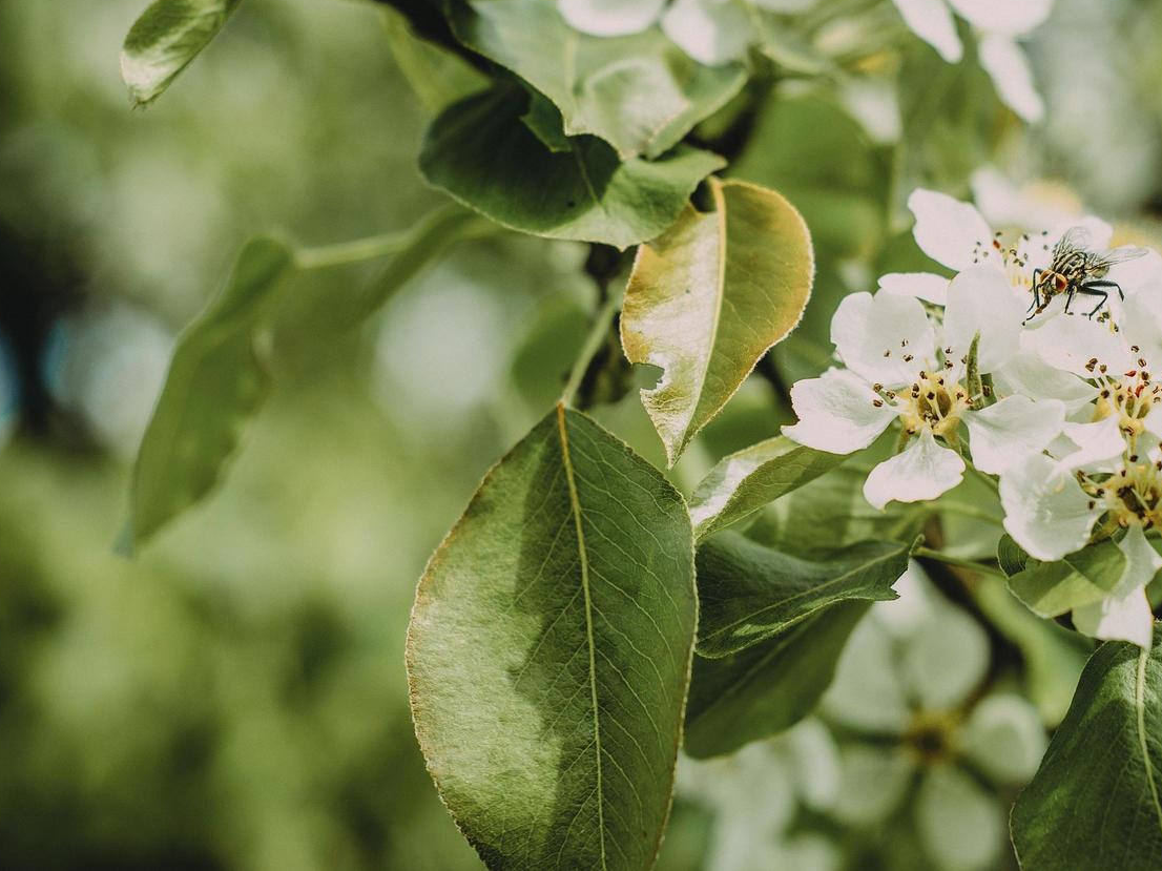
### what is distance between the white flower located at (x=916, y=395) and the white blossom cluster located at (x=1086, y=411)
17 millimetres

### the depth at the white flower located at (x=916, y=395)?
154 millimetres

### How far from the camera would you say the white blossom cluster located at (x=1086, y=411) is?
156 millimetres

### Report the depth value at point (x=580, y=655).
148 millimetres

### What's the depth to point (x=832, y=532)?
167 millimetres

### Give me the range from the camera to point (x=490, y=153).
172 millimetres

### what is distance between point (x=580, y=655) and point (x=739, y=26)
81 millimetres

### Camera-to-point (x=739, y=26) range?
190 millimetres

